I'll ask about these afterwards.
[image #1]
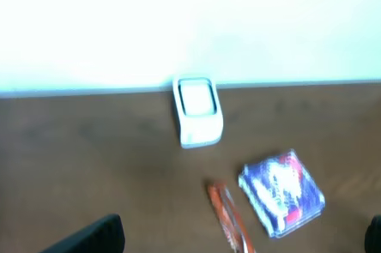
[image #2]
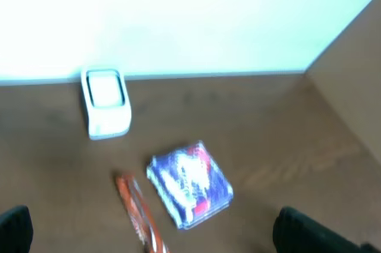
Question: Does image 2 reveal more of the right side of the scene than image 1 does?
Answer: Yes

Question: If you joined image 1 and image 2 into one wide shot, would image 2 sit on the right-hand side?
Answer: Yes

